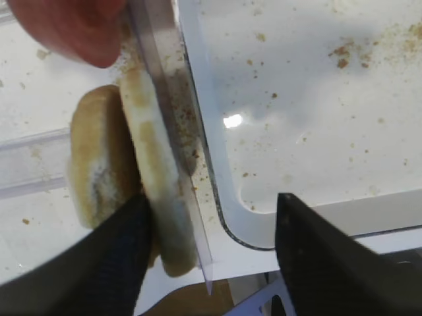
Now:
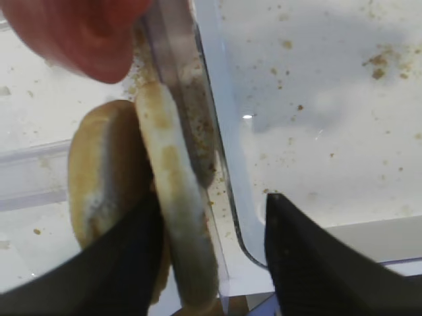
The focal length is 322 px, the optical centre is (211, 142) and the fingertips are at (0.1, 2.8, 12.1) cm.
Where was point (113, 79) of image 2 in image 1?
[103, 64]
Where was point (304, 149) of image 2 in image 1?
[279, 134]
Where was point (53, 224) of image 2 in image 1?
[42, 213]
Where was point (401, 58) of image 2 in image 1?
[361, 49]
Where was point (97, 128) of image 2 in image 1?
[96, 106]
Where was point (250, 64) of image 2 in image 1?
[228, 55]
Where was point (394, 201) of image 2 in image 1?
[362, 182]
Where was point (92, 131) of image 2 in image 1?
[91, 109]
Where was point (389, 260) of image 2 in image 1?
[359, 233]
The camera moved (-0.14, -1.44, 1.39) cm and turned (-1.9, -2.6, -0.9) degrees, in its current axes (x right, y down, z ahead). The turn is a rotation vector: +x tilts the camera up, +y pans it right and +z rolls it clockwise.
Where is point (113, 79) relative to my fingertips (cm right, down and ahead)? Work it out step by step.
Same point in image 1: (103, 64)
Lens distortion: small
Corrected for the turn = (103, 64) rotated by (1.9, 2.6, 0.9) degrees = (119, 52)
Disparity in y = 52 − 79 = -27 px
Pixels from centre = 52 − 142 = -90 px
Depth = (focal length × move down − pixels from centre × move ahead) / disparity = (322 × (-1.44) − (-90) × 1.39) / (-27) = (-463.68 − (-125.1)) / (-27) = -338.58 / (-27) = 12.5 cm
Right of the camera = (x − centre x) × depth / focal length = (113 − 211) × 12.5 / 322 = -3.8 cm
Down from the camera = (y − centre y) × depth / focal length = (79 − 142) × 12.5 / 322 = -2.4 cm
Offset = (right, down, depth) − fingertips = (-3.8, -2.4, 12.5) − (0.1, 2.8, 12.1) = (-3.9, -5.2, 0.4) cm
If I closed now, would that point be between the fingertips? no
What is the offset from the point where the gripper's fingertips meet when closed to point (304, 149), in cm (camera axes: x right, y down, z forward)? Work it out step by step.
Same point in image 1: (279, 134)
Lens distortion: small
Corrected for the turn = (279, 134) rotated by (1.9, 2.6, 0.9) degrees = (295, 124)
Disparity in y = 124 − 149 = -25 px
Pixels from centre = 124 − 142 = -18 px
Depth = (focal length × move down − pixels from centre × move ahead) / disparity = (322 × (-1.44) − (-18) × 1.39) / (-25) = (-463.68 − (-25.02)) / (-25) = -438.66 / (-25) = 17.5 cm
Right of the camera = (x − centre x) × depth / focal length = (304 − 211) × 17.5 / 322 = 5.1 cm
Down from the camera = (y − centre y) × depth / focal length = (149 − 142) × 17.5 / 322 = 0.4 cm
Offset = (right, down, depth) − fingertips = (5.1, 0.4, 17.5) − (0.1, 2.8, 12.1) = (5.0, -2.4, 5.4) cm
If I closed now, would that point be between the fingertips? no
